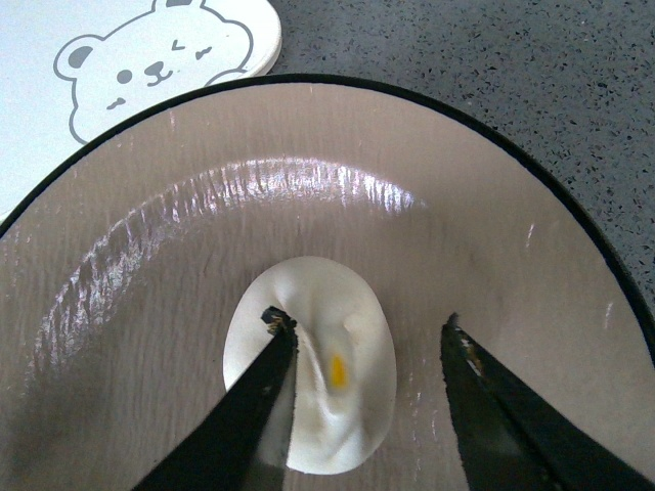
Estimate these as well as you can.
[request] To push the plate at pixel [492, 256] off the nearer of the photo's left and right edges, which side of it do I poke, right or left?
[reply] left
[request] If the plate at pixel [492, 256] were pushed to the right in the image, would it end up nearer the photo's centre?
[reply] no
